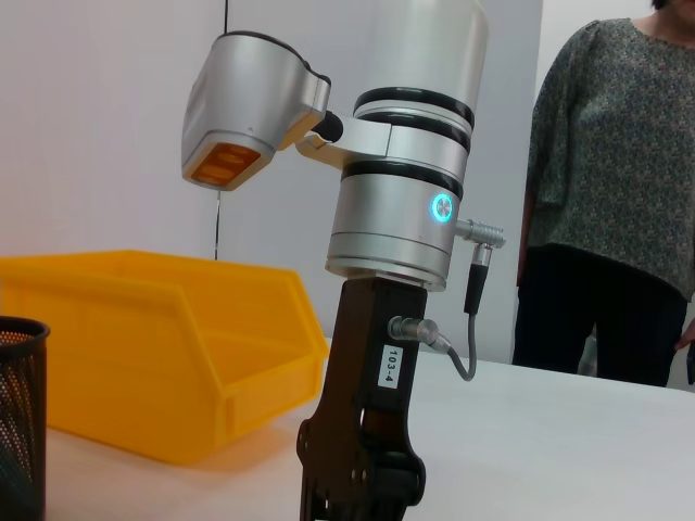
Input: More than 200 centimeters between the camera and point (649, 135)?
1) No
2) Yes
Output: 1
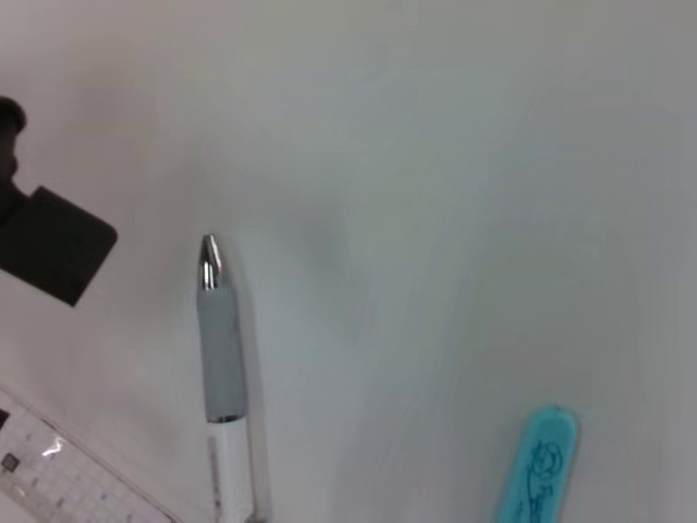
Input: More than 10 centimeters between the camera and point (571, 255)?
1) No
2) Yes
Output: 2
